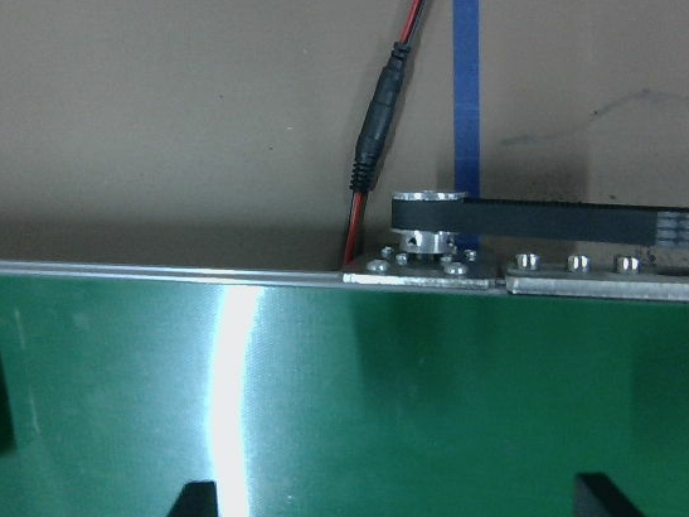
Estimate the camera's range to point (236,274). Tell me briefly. Looks like 19.4 cm.
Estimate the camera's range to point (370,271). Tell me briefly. Looks like 18.2 cm.
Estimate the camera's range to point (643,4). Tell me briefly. Looks like 21.1 cm.
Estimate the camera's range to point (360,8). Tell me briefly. Looks like 23.3 cm.
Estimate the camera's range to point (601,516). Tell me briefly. Looks like 12.6 cm.
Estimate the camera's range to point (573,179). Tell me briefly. Looks like 22.5 cm.
